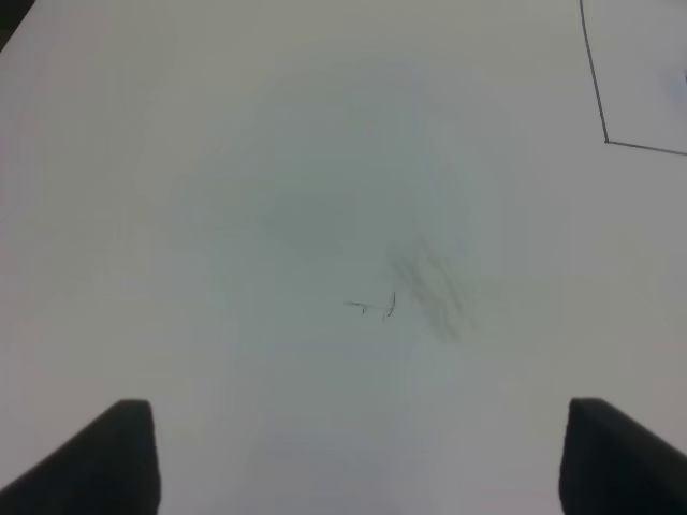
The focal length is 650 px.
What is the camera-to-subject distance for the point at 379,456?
1.108ft

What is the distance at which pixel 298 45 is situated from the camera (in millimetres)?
552

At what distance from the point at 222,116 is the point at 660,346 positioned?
0.335 metres

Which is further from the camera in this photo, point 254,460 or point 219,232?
point 219,232

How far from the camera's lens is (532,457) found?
34.7 cm

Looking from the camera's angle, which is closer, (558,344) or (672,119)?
(558,344)

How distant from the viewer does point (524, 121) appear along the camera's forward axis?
1.718 feet

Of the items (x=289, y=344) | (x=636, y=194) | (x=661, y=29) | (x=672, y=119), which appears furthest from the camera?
(x=661, y=29)

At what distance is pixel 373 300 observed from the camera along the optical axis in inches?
15.69

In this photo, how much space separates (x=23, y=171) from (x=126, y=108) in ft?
0.284

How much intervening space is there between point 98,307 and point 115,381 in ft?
0.163

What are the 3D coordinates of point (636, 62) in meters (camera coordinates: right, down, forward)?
(0.265, -0.172, 0.595)

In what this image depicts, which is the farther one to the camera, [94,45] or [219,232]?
[94,45]

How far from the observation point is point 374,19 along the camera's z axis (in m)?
0.590

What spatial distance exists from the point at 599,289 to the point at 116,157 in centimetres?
33.3

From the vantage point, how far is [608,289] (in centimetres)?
42.5

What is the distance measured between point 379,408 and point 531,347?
0.338ft

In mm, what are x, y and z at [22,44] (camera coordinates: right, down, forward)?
(-245, -160, 504)

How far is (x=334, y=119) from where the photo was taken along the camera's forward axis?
0.500 m

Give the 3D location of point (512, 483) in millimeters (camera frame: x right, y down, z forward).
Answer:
(87, 117, 337)

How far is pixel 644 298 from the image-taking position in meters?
0.423

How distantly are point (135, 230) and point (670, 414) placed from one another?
0.335 m

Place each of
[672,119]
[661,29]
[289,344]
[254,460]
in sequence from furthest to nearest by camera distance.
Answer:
[661,29], [672,119], [289,344], [254,460]
